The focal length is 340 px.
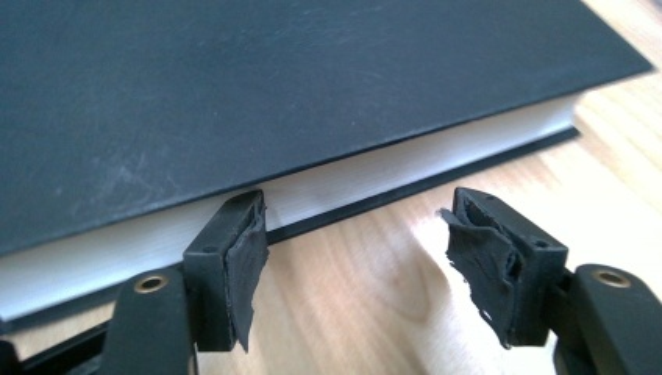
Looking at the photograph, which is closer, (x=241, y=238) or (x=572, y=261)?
(x=241, y=238)

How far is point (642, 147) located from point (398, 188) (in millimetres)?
105

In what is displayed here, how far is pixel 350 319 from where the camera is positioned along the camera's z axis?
0.336 feet

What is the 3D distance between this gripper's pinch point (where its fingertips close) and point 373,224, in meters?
0.010

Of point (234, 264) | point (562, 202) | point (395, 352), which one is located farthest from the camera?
point (562, 202)

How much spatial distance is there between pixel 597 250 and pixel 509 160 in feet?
0.140

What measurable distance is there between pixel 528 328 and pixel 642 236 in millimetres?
87

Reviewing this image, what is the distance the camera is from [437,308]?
0.105 meters

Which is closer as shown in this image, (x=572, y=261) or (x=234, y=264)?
(x=234, y=264)

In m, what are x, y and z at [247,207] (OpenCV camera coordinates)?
(-0.020, 0.005, 0.083)

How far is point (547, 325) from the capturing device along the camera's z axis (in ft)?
0.221

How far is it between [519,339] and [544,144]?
3.76 inches

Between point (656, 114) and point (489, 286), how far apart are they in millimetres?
139

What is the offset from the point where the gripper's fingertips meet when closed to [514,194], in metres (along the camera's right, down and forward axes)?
(0.059, -0.004, 0.013)

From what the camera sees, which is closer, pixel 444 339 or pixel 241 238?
pixel 241 238

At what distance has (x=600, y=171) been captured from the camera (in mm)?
132

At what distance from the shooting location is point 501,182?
12.8 centimetres

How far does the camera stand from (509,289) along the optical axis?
6.9cm

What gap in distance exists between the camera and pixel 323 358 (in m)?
0.097

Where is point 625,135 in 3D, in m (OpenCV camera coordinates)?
(0.124, -0.022, 0.141)

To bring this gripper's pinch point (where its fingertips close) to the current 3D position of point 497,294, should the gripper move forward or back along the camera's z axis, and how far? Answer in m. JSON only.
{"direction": "back", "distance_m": 0.039}

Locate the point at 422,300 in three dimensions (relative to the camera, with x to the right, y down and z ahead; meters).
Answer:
(0.029, 0.036, 0.106)

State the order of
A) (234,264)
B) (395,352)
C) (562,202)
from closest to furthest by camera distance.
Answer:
(234,264) < (395,352) < (562,202)

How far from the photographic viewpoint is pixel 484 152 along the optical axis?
13.2cm

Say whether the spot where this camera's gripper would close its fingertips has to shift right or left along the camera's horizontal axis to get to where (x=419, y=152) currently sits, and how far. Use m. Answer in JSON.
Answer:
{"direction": "right", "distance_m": 0.022}

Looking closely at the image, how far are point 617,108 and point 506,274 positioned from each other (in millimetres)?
130

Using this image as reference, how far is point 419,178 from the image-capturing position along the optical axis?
0.126 metres
